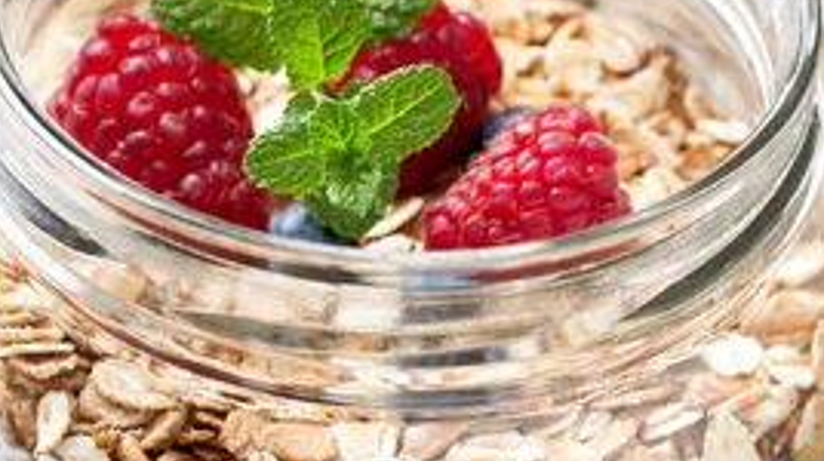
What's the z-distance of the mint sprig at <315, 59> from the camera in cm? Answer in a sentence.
From the viewpoint of this photo, the mint sprig at <315, 59> is 37.9 centimetres away.
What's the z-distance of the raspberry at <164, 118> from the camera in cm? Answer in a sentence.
From the viewpoint of this photo, the raspberry at <164, 118> is 37.4 centimetres away.
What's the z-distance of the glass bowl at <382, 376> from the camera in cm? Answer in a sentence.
From the viewpoint of this photo, the glass bowl at <382, 376> is 35.3 centimetres away.
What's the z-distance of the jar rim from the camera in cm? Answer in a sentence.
From the viewpoint of this photo, the jar rim is 34.3 centimetres away.
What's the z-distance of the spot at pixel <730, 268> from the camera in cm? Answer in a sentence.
From the viewpoint of this photo, the spot at pixel <730, 268> is 36.2 centimetres away.
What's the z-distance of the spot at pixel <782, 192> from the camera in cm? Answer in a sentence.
From the viewpoint of this photo, the spot at pixel <782, 192> is 36.7 centimetres away.
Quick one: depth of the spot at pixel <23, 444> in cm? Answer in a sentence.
From the viewpoint of this photo, the spot at pixel <23, 444> is 36.5 centimetres away.
